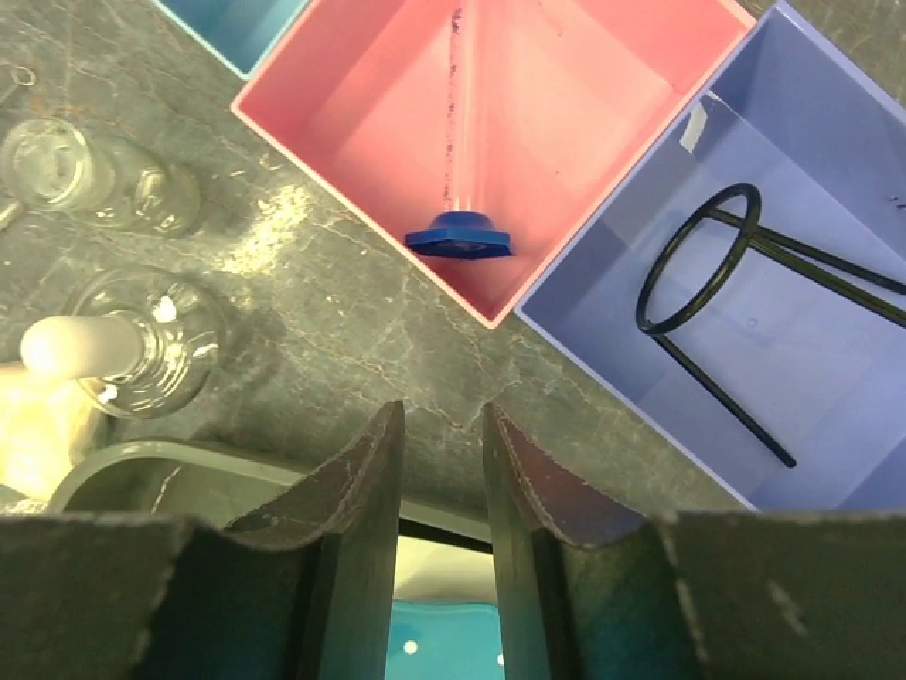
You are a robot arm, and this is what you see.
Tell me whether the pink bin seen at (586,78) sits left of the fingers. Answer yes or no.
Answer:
no
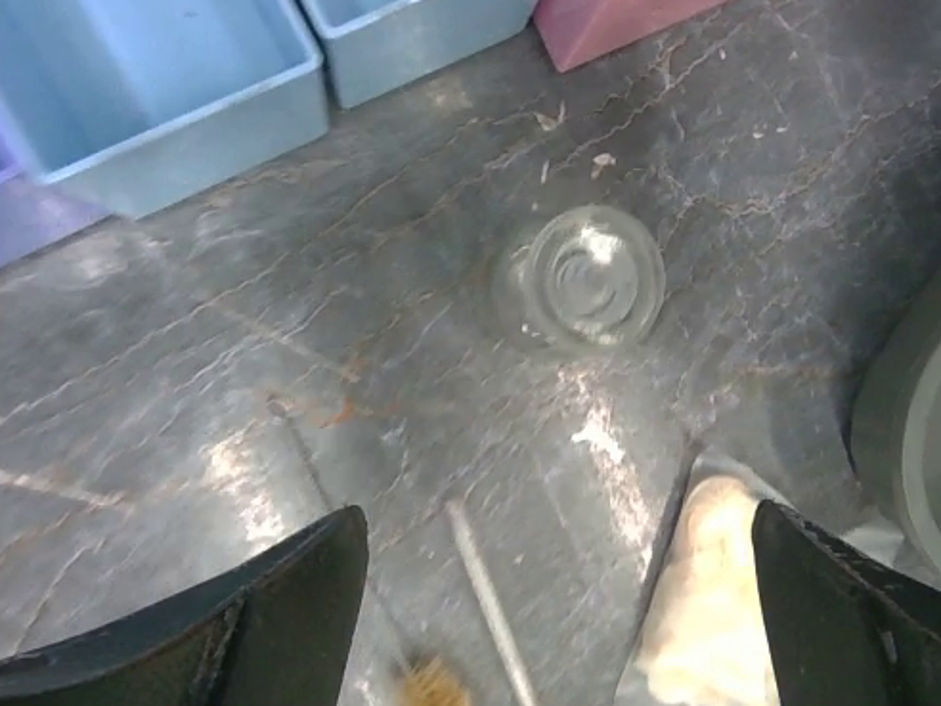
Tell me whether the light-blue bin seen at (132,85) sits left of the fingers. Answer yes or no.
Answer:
yes
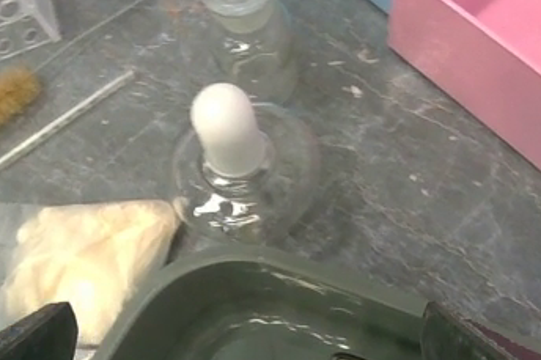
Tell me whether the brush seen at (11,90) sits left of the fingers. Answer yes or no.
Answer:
yes
